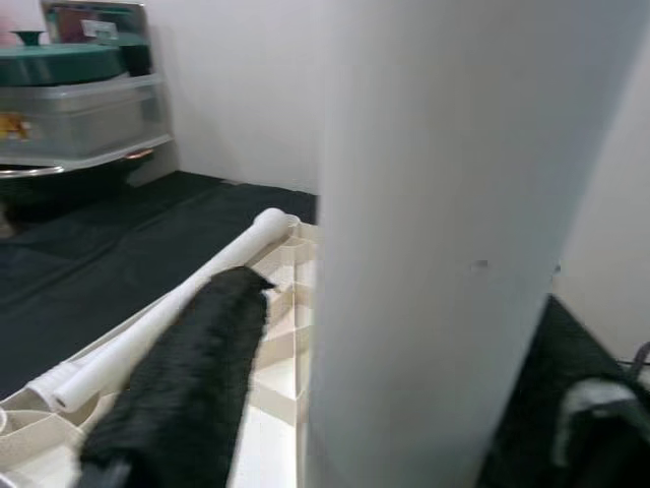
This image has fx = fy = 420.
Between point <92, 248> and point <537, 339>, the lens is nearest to point <537, 339>.
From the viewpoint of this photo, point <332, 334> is 2.6 in away.
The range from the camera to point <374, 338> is 2.4 in.
